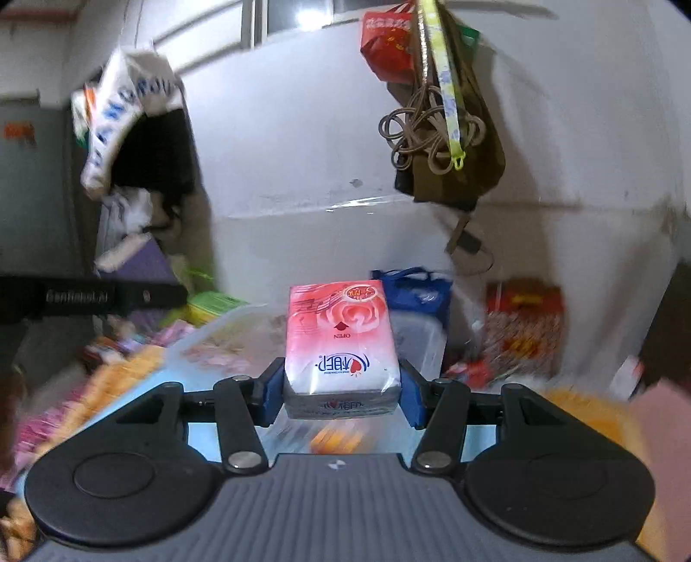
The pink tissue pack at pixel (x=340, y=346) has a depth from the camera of 6 in.
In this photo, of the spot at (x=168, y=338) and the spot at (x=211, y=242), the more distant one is the spot at (x=211, y=242).
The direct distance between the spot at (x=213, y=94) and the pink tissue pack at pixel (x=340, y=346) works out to 53 in.
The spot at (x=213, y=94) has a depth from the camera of 42 in.
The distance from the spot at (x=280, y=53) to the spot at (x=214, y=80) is 12 in.
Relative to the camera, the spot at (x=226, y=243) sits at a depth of 48 in.
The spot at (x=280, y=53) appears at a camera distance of 37 in.
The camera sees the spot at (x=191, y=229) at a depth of 50 in.
